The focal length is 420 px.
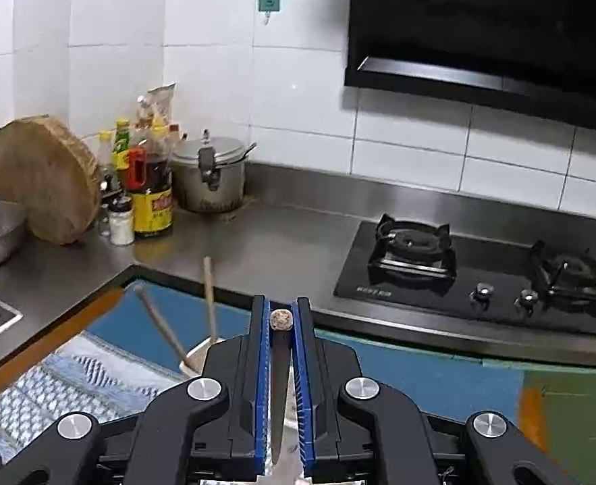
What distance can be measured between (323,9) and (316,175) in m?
0.495

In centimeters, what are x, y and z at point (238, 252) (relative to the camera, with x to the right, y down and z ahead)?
(-14.0, 2.4, 97.7)

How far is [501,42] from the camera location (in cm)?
88.1

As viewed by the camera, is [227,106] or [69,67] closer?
[69,67]

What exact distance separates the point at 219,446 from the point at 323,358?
0.119ft

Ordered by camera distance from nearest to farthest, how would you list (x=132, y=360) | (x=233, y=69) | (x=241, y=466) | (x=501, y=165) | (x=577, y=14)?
(x=241, y=466), (x=132, y=360), (x=577, y=14), (x=501, y=165), (x=233, y=69)

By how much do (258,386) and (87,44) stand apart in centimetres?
110.9

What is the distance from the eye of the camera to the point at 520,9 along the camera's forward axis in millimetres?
823

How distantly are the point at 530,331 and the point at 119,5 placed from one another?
4.315ft

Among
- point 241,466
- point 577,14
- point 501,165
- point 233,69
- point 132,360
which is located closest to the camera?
point 241,466

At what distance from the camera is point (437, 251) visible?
94.6 centimetres

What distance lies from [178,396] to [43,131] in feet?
3.067

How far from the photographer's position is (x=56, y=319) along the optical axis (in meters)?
0.657

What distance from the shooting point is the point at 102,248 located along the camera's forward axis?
0.914 m

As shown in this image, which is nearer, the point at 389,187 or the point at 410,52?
the point at 410,52

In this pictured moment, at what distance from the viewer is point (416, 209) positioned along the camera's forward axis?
46.50 inches

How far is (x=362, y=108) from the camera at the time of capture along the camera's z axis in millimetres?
1138

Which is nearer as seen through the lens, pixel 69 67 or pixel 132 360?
pixel 132 360

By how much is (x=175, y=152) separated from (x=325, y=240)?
48.2 cm

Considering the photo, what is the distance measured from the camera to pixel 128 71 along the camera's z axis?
1.081 metres

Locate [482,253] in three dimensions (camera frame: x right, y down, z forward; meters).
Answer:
(0.505, 0.038, 1.063)

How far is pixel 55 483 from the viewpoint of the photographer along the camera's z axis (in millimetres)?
52

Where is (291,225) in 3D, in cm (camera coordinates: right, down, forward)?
(-1.9, -4.5, 114.5)
